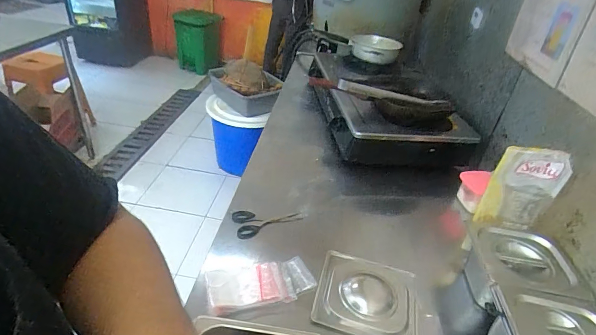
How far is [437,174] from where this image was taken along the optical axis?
99.2cm

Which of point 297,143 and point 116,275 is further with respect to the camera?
point 297,143

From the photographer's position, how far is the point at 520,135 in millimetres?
872

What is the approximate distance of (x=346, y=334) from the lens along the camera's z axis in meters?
0.580

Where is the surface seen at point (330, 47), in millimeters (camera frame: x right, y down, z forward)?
(137, -502, 1497)

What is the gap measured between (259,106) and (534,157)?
1.446 metres

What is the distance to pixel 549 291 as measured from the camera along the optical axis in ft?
1.933

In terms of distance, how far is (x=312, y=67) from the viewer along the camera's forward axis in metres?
1.380

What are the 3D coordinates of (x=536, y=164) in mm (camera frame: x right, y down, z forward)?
(435, -5, 652)

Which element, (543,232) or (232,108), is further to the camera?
(232,108)

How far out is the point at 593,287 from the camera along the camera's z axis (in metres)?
0.574

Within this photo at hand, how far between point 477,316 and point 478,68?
84.2cm

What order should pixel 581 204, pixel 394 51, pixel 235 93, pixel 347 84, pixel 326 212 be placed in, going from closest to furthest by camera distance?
pixel 581 204, pixel 347 84, pixel 326 212, pixel 394 51, pixel 235 93

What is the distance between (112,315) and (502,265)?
63.1cm

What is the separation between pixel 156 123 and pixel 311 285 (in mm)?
2251

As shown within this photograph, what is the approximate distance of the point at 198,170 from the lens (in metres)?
2.154

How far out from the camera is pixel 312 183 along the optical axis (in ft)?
3.462

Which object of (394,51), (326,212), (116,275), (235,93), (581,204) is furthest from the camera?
(235,93)

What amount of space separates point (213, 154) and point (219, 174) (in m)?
0.179

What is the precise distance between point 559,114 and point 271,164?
727 millimetres

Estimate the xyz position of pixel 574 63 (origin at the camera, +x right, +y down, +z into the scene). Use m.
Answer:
(0.560, -0.210, 0.722)

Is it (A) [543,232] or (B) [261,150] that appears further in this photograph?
(B) [261,150]

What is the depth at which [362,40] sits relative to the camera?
4.354ft
